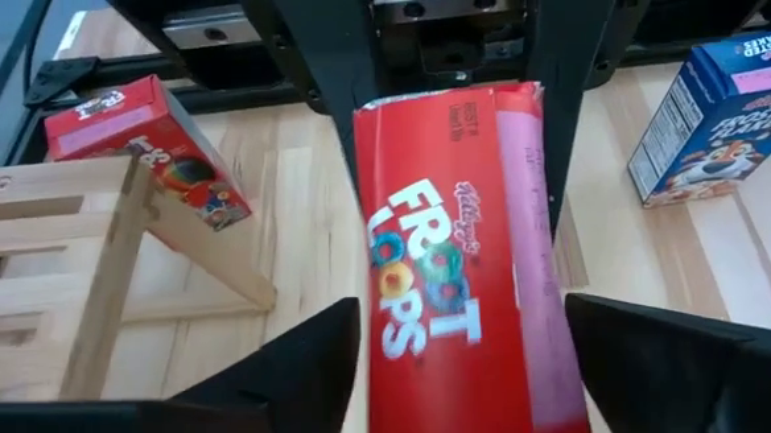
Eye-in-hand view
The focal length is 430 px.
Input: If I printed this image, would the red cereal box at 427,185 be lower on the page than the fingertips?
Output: No.
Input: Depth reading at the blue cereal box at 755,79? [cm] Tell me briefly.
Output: 23.3 cm.
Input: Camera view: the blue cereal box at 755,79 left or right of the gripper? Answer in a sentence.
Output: It's right for the blue cereal box at 755,79.
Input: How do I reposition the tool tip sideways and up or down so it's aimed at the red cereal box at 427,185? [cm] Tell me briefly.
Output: Roughly 0.9 cm to the left and 3.6 cm up.
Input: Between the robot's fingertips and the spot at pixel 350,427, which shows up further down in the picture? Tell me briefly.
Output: The spot at pixel 350,427 is further down in the picture.
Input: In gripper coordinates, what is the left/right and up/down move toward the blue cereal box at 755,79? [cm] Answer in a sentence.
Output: In the gripper frame, pointing the fingers straight at the blue cereal box at 755,79 calls for a shift of 17.4 cm to the right and 6.0 cm up.
